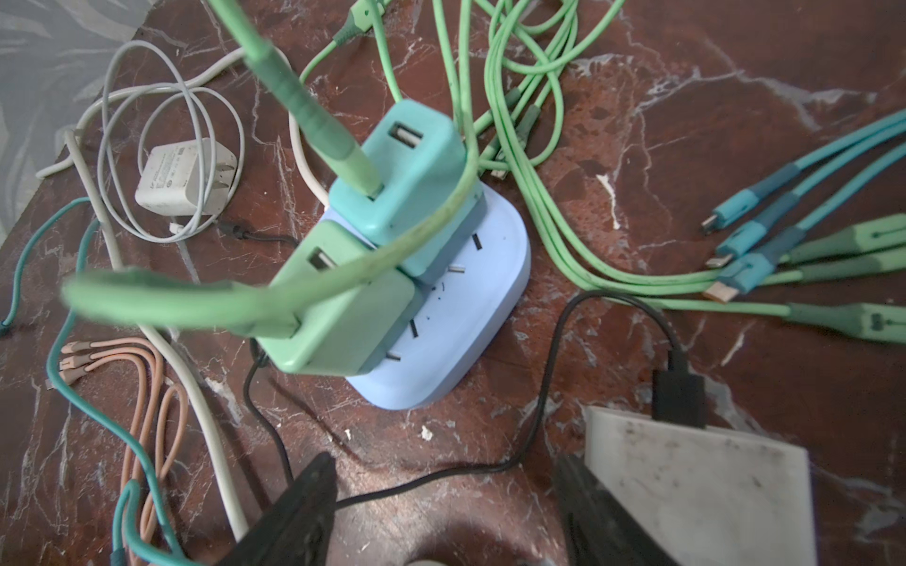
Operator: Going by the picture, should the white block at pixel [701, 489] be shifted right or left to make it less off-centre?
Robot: Left
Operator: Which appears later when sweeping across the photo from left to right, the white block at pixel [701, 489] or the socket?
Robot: The white block
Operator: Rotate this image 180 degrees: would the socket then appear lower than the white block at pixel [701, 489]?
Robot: Yes
